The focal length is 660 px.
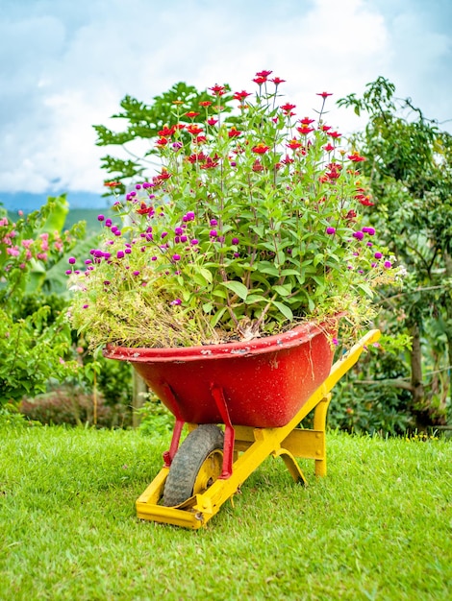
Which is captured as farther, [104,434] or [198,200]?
[104,434]

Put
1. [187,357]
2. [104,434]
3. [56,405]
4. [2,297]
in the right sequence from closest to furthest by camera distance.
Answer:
[187,357] → [104,434] → [2,297] → [56,405]

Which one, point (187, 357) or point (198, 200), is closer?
point (187, 357)

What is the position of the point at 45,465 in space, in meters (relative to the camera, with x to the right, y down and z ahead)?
(-0.87, 0.80, 3.18)

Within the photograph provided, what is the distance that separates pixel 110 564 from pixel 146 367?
0.68 metres

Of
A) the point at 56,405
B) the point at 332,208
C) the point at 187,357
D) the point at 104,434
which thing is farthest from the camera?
the point at 56,405

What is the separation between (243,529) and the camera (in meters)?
2.43

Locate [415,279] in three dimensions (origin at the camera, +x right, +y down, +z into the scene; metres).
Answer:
(1.55, -0.17, 5.37)

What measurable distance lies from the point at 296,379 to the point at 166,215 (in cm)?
80

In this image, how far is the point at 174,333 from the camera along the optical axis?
246 centimetres

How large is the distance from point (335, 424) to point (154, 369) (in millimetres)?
3045

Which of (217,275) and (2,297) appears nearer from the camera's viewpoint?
(217,275)

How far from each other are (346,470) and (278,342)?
1.22m

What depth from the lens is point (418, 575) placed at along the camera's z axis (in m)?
2.01

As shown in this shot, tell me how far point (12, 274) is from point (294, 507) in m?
3.43

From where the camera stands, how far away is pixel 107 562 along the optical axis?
2158 mm

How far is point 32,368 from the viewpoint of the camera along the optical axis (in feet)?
14.7

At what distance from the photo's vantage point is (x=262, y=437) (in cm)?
259

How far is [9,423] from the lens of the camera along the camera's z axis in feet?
14.4

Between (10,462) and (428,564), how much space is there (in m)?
2.05

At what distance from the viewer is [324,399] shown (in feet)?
9.97

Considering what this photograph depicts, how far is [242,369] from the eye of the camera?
2.29 metres

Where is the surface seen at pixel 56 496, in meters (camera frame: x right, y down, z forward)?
(-0.71, 0.82, 2.74)
